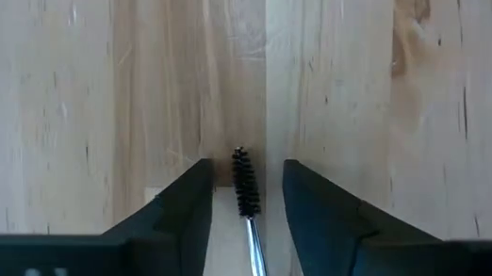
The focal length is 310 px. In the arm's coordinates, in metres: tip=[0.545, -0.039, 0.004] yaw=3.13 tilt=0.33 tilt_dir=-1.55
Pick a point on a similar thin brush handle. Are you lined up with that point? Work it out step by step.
Similar thin brush handle: at (257, 262)
Where the gripper would land: (253, 176)
Offset right in the image ≈ 0.000 m
Offset up in the image ≈ -0.024 m
Image right, in the arm's axes = (cos(yaw), sin(yaw)) = (cos(3.13), sin(3.13)) = (-1.000, 0.012)
Image up, in the arm's axes = (-sin(yaw), cos(yaw)) = (-0.012, -1.000)
Move = offset right × image right + offset up × image up = 0.000 × (-1.000, 0.012) + (-0.024) × (-0.012, -1.000) = (0.000, 0.024) m
Target = tip + move = (0.545, -0.039) + (0.000, 0.024) = (0.545, -0.015) m
Length of the move = √(0.000² + 0.024²) = 0.024 m
Lined up (within 0.02 m)? 0.024 ≥ 0.02, so no
